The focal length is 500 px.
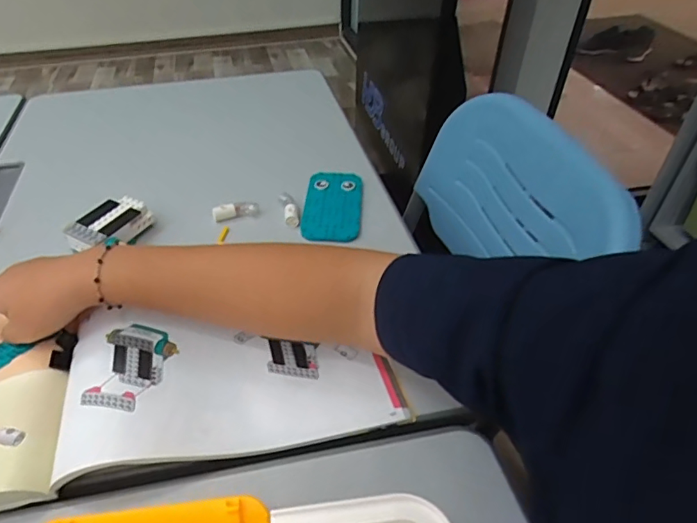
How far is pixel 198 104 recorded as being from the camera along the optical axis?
81.1 centimetres

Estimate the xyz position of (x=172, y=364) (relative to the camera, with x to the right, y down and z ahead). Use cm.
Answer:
(-13.8, 8.0, 37.9)

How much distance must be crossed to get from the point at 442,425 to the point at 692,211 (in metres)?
1.545

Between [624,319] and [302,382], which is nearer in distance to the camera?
[624,319]

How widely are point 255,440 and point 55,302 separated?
180mm

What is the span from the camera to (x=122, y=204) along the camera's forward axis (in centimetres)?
52.2

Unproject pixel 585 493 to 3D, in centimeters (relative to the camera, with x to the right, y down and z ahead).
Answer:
(12.2, 12.0, 26.8)

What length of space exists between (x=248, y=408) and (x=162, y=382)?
6.8 centimetres

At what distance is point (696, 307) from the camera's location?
22.2cm

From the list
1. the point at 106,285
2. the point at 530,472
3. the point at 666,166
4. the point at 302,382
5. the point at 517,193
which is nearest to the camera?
the point at 530,472

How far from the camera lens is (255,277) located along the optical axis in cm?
35.3

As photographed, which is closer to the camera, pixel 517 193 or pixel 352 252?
pixel 352 252

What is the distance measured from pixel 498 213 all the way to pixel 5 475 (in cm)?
62.4

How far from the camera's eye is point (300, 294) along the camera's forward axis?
355mm

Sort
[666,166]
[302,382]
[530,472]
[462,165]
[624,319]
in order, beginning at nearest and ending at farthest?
[624,319] < [530,472] < [302,382] < [462,165] < [666,166]

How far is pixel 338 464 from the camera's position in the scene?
34.9 centimetres

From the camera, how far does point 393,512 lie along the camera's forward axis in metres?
0.247

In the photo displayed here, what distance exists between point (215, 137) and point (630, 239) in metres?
0.606

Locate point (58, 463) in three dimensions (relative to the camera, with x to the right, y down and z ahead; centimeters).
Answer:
(-19.4, 13.6, 31.8)

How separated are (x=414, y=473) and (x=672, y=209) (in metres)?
1.541

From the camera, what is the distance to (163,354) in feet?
1.251

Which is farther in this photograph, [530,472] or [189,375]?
[189,375]

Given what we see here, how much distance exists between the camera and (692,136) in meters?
1.372
